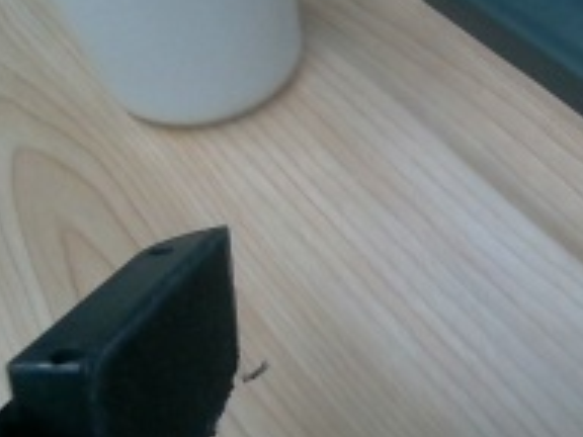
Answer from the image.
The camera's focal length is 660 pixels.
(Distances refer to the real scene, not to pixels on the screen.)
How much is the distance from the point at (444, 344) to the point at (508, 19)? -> About 0.110 m
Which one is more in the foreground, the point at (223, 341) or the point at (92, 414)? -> The point at (92, 414)
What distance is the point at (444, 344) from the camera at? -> About 0.153 m
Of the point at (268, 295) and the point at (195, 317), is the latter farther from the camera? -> No
